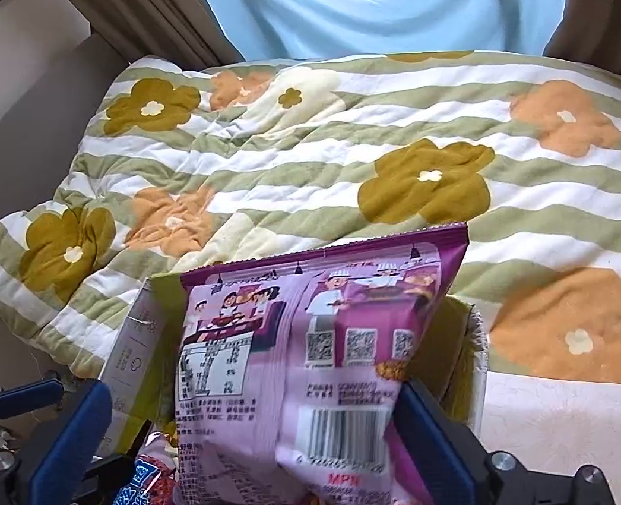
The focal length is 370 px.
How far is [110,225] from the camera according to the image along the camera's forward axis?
779 millimetres

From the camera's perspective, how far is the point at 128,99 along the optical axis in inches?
39.42

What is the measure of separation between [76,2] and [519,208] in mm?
1563

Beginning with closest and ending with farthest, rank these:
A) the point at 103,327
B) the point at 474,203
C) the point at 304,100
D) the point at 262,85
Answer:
the point at 474,203, the point at 103,327, the point at 304,100, the point at 262,85

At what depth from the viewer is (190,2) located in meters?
1.05

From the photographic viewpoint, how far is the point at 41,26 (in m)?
0.90

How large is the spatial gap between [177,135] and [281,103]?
11.80 inches

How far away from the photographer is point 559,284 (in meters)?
0.48

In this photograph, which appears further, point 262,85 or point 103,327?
point 262,85

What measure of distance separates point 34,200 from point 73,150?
222 millimetres

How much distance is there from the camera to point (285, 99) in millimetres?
915

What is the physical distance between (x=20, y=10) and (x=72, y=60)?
331 mm

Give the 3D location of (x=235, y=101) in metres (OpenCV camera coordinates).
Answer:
(-0.211, -0.459, 1.022)

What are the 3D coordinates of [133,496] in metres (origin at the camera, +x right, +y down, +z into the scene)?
(-0.107, 0.155, 0.173)

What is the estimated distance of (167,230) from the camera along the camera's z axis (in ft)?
2.62

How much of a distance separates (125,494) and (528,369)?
497 mm

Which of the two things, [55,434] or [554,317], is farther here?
[554,317]

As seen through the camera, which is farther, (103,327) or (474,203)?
(103,327)

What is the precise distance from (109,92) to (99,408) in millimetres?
1282

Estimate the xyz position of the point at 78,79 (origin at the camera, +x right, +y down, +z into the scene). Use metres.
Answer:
(-0.808, -0.664, 1.029)

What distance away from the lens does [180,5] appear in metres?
1.05

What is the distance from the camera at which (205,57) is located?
1.24 meters

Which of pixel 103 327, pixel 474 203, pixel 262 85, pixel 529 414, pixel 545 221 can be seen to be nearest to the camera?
pixel 529 414
